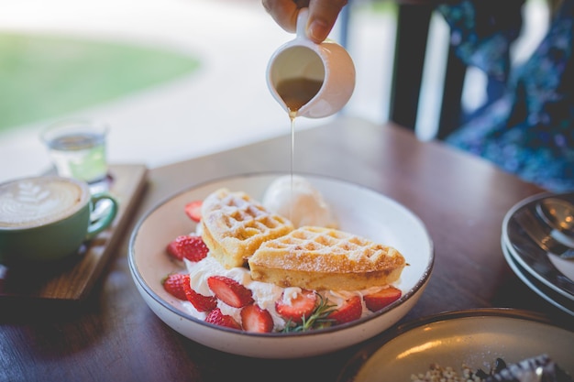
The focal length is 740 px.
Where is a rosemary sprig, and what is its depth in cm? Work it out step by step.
Location: (314, 318)
Endpoints: (282, 332), (336, 305)
Size in pixels = √((336 - 282)² + (332 - 305)²) = 60 px
True size ≈ 3.9 cm
Depth = focal length · true size / size in pixels = 740 · 3.9 / 60 = 48.1 cm
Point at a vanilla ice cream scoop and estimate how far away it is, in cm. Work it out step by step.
Location: (298, 202)
Endpoints: (269, 186), (336, 223)
Size in pixels = √((336 - 269)² + (223 - 186)²) = 77 px
True size ≈ 6.5 cm
Depth = focal length · true size / size in pixels = 740 · 6.5 / 77 = 62.5 cm
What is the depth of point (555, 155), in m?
0.927
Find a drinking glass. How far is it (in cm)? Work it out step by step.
Location: (78, 148)
Endpoints: (54, 123), (105, 178)
Size in pixels = √((105 - 54)² + (178 - 123)²) = 75 px
True size ≈ 7.2 cm
Depth = focal length · true size / size in pixels = 740 · 7.2 / 75 = 71.0 cm
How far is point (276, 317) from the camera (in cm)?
49.9
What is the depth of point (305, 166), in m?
0.761
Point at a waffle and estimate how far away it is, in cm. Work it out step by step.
Location: (325, 261)
Endpoints: (249, 257), (403, 263)
Size in pixels = √((403 - 249)² + (263 - 257)²) = 154 px
True size ≈ 10.7 cm
Depth = focal length · true size / size in pixels = 740 · 10.7 / 154 = 51.4 cm
